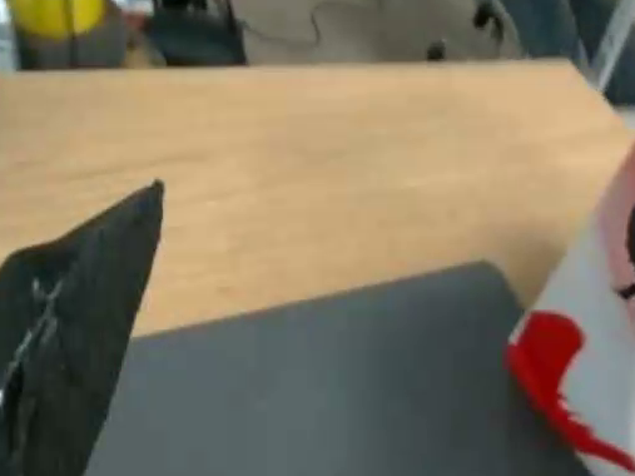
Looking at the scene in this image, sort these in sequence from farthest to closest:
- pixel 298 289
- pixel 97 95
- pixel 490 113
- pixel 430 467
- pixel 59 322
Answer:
pixel 490 113
pixel 97 95
pixel 298 289
pixel 430 467
pixel 59 322

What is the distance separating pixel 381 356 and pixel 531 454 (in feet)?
0.395

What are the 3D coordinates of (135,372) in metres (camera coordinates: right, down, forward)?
(-0.119, 0.066, 0.409)

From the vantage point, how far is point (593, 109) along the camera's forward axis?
31.27 inches

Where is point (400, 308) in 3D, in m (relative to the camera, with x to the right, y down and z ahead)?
(0.068, 0.043, 0.494)

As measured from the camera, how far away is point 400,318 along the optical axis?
486mm

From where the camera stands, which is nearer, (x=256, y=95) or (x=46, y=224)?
(x=46, y=224)

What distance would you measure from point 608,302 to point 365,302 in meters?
0.187

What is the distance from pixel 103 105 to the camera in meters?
0.573

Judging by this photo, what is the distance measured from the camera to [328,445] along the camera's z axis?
1.333 feet

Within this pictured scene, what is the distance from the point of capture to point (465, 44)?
9.099 ft

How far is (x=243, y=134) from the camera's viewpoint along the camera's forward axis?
592mm

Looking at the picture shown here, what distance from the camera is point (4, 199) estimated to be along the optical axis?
475mm

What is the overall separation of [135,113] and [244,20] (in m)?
1.951

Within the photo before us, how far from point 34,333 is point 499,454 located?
1.301ft

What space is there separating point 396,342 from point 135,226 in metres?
0.371

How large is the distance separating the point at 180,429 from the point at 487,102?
1.682ft

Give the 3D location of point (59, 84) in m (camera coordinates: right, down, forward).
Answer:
(-0.240, -0.108, 0.577)

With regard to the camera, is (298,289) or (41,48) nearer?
(298,289)

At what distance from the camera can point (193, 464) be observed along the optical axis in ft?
1.243

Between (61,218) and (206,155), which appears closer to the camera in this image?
(61,218)

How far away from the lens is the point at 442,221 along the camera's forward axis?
0.578 metres

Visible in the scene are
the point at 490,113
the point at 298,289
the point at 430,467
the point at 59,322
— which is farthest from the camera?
the point at 490,113
